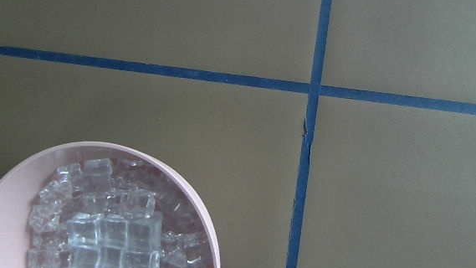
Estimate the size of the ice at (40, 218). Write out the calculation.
Actual size ~ 2.6 cm
Endpoints: (29, 218), (58, 218)
Size in pixels = 58 - 29 = 29 px
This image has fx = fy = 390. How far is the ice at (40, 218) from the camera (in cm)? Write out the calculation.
Depth = focal length * actual size / size in pixels = 390 * 2.6 / 29 = 35.0 cm
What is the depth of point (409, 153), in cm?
36.6
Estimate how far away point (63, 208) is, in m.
0.340
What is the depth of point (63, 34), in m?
0.406
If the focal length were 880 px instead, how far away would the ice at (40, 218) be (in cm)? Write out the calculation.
Depth = focal length * actual size / size in pixels = 880 * 2.6 / 29 = 78.9 cm
